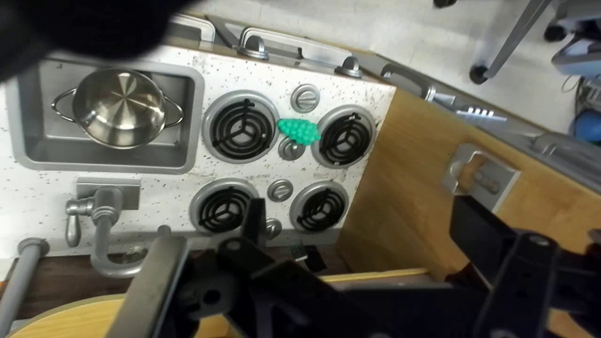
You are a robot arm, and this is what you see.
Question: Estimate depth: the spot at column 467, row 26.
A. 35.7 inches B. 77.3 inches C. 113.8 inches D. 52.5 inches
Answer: D

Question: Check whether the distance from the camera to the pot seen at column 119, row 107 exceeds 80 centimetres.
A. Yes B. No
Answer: B

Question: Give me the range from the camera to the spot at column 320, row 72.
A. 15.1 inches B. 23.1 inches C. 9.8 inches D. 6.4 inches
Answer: B

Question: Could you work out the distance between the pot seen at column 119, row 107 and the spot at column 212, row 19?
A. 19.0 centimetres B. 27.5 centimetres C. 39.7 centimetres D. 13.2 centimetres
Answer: B

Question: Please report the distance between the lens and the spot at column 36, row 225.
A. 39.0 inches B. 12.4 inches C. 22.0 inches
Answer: C

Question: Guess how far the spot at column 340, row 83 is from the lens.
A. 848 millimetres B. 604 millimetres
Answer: B

